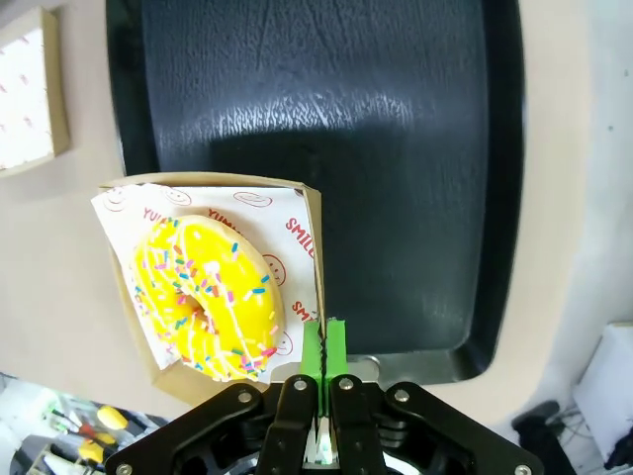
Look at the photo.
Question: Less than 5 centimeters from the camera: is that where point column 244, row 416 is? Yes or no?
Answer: No

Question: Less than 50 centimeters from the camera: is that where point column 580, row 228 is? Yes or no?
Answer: Yes

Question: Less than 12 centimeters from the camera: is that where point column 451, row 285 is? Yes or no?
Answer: No

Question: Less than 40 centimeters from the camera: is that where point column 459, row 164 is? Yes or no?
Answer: Yes

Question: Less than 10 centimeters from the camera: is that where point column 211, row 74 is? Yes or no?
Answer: No

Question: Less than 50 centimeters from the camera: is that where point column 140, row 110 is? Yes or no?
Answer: Yes

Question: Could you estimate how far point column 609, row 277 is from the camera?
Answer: Around 115.7 centimeters

